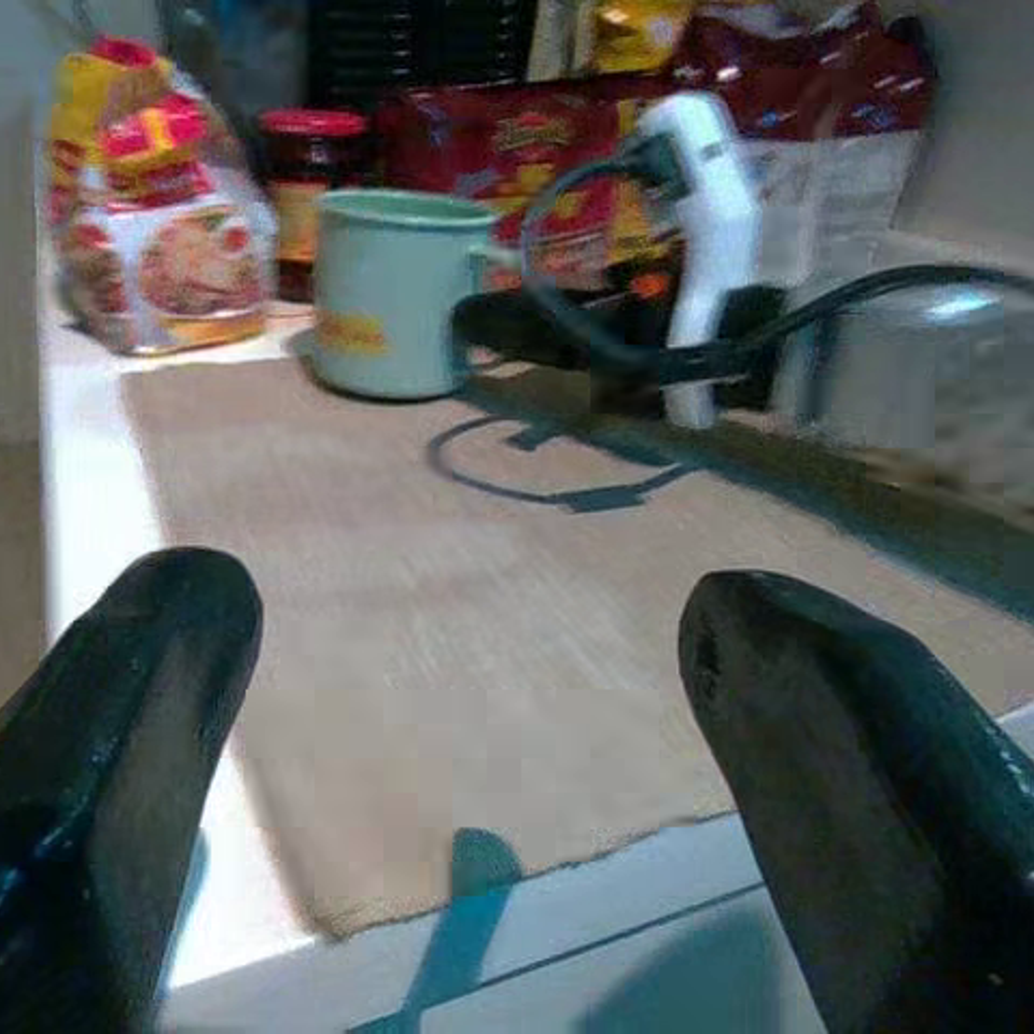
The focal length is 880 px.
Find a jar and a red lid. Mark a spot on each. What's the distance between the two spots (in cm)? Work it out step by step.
Jar: at (319, 149), depth ≈ 50.5 cm
Red lid: at (289, 119), depth ≈ 50.4 cm
Difference in the image plane ≈ 2.5 cm
Depth difference = 50.5 - 50.4 = 0.1 cm
Distance = √(difference in the image plane² + depth difference²) = √(2.5² + 0.1²) = 2.5 cm
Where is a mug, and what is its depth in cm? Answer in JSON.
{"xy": [399, 253], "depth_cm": 37.8}
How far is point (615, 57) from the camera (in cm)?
59.0
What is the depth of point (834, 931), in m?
0.073
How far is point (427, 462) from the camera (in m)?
0.356
